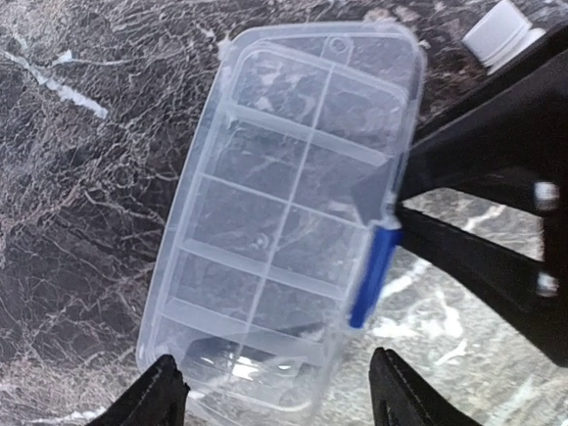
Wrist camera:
Q1. How far to the left or right of where the gripper is pointing is the white cap at pixel (x=501, y=34)?
A1. Probably 3 in right.

Q2. Should the arm shift up or down, in the image from its camera, to be aimed at the white cap at pixel (x=501, y=34)?
A2. Up, in the image.

Q3. how far forward must the claw go to be level with the white cap at pixel (x=501, y=34)
A3. The white cap at pixel (x=501, y=34): 2 in.

